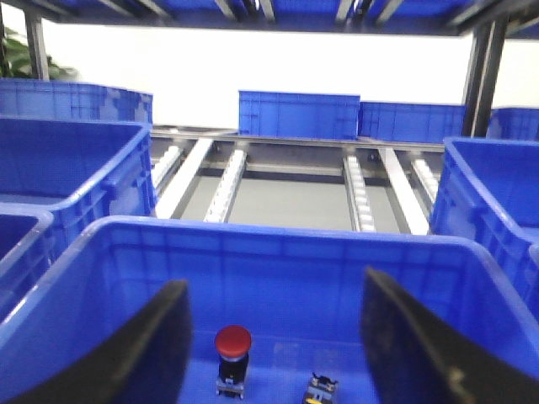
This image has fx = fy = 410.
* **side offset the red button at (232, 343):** 40 millimeters left
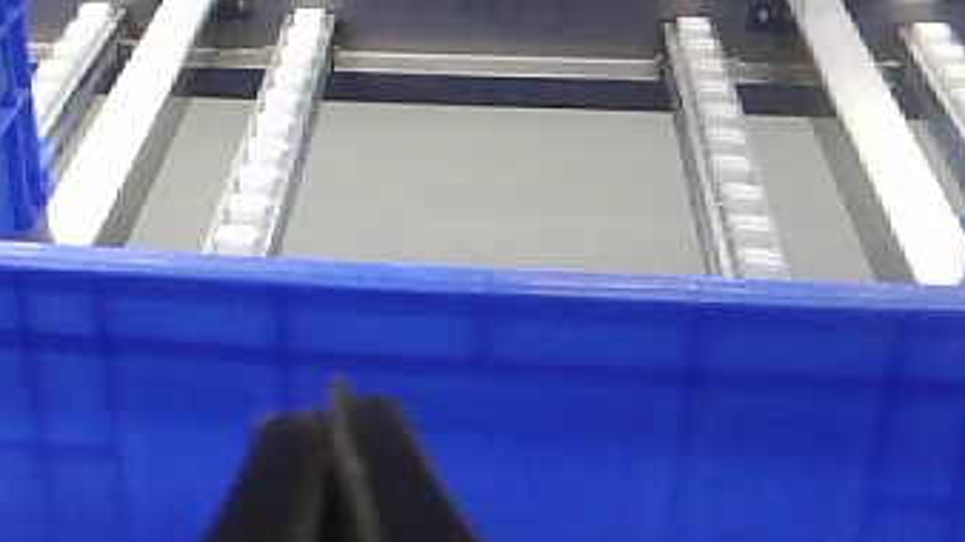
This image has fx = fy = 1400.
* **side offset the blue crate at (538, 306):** 73 millimeters right
